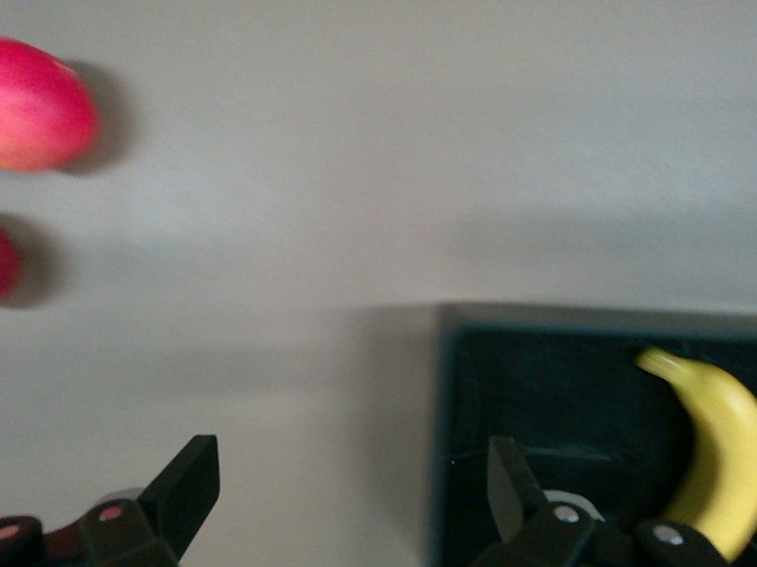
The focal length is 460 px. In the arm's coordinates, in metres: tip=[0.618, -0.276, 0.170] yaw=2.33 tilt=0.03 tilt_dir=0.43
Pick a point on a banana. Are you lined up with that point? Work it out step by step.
Banana: at (716, 454)
Spot straight below the gripper: (371, 345)
Error right in the picture ≈ 0.238 m
Error up in the picture ≈ -0.074 m
Picture right, in the arm's axes = (cos(yaw), sin(yaw)) = (cos(2.33), sin(2.33)) = (-0.688, 0.725)
Picture up, in the arm's axes = (-sin(yaw), cos(yaw)) = (-0.725, -0.688)
Move = error right × picture right + error up × picture up = 0.238 × (-0.688, 0.725) + (-0.074) × (-0.725, -0.688) = (-0.110, 0.223) m
Target = tip + move = (0.618, -0.276) + (-0.110, 0.223) = (0.508, -0.053) m
Distance to move = √((-0.110)² + 0.223²) = 0.249 m
Lined up (within 0.02 m)? 0.249 ≥ 0.02, so no
